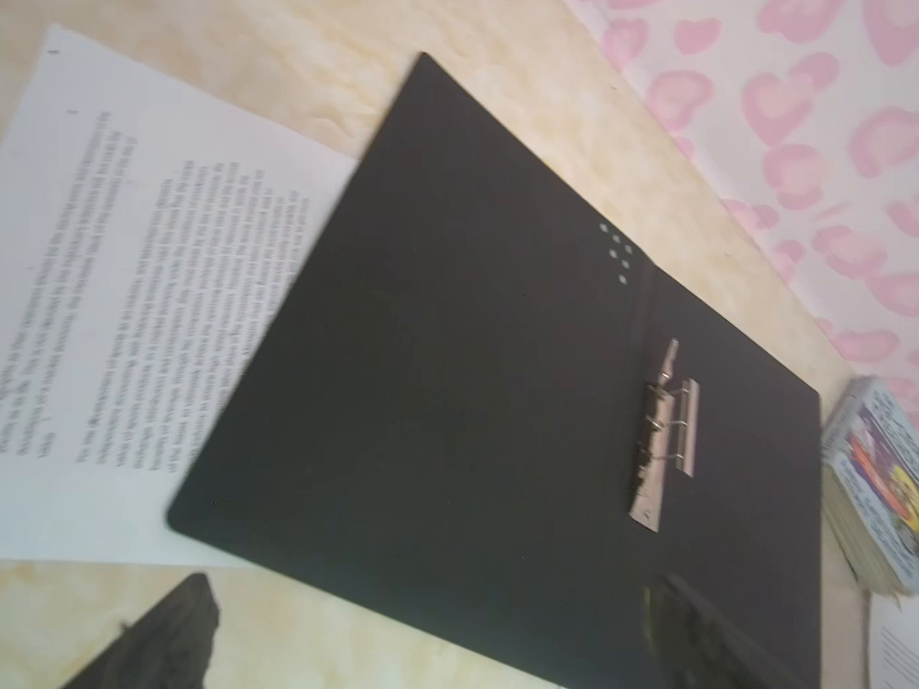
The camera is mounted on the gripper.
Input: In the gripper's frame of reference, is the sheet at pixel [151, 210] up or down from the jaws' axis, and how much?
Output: Up 4.2 centimeters.
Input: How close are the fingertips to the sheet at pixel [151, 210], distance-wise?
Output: ~20.4 centimeters.
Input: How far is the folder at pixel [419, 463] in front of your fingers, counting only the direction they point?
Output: ~13.2 centimeters.
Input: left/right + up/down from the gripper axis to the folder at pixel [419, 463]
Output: Left 0.2 centimeters, then down 7.9 centimeters.
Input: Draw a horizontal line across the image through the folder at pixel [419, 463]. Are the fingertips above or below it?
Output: Below.
